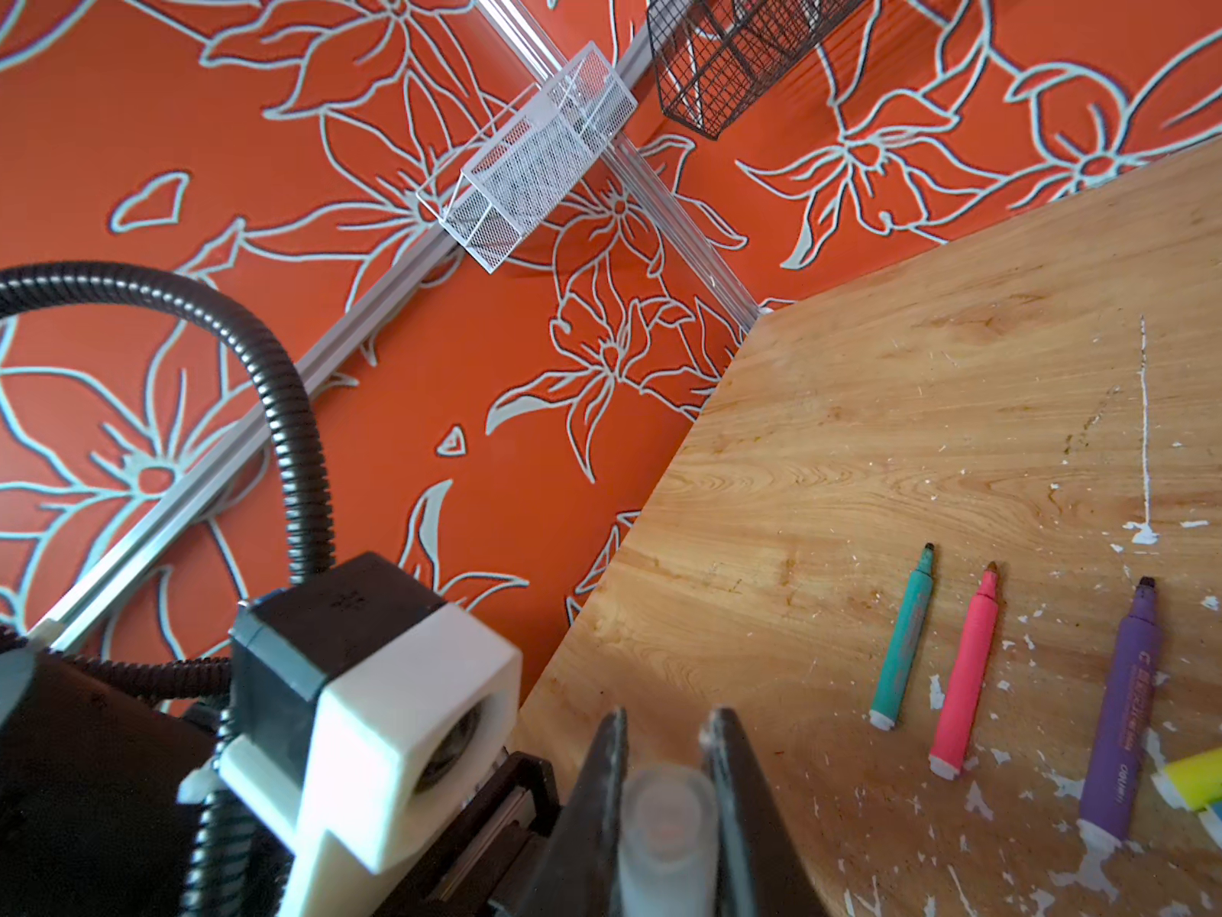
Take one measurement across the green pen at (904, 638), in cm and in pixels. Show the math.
Physical size: about 12.2 cm
Edge pixels: (880, 728), (931, 544)
Size in the image = sqrt((931 - 880)^2 + (728 - 544)^2) = 191 px
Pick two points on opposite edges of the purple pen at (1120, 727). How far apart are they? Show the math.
Physical size: about 11.6 cm
Edge pixels: (1101, 832), (1149, 577)
Size in the image = sqrt((1149 - 1101)^2 + (832 - 577)^2) = 259 px
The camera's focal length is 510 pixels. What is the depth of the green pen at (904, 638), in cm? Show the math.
Distance from the camera = focal length * physical size / size in the image = 510 * 12.2 / 191 = 32.6 cm
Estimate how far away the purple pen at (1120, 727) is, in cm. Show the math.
Distance from the camera = focal length * physical size / size in the image = 510 * 11.6 / 259 = 22.8 cm
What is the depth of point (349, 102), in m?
0.627
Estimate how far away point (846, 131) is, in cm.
61.4
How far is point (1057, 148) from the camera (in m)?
0.512
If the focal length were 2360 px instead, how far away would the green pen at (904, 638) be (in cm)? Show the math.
Distance from the camera = focal length * physical size / size in the image = 2360 * 12.2 / 191 = 150.7 cm
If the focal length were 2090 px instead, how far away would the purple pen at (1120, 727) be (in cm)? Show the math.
Distance from the camera = focal length * physical size / size in the image = 2090 * 11.6 / 259 = 93.6 cm
